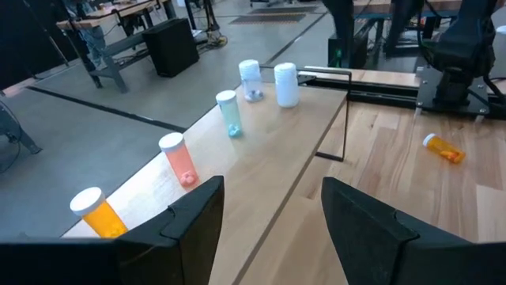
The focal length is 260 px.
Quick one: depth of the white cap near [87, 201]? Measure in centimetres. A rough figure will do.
22 centimetres
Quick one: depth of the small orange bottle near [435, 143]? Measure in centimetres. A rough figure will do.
46 centimetres
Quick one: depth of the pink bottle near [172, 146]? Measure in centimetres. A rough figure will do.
26 centimetres
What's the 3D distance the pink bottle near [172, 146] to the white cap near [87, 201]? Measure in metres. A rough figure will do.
0.09 metres
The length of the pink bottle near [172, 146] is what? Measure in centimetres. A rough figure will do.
6 centimetres
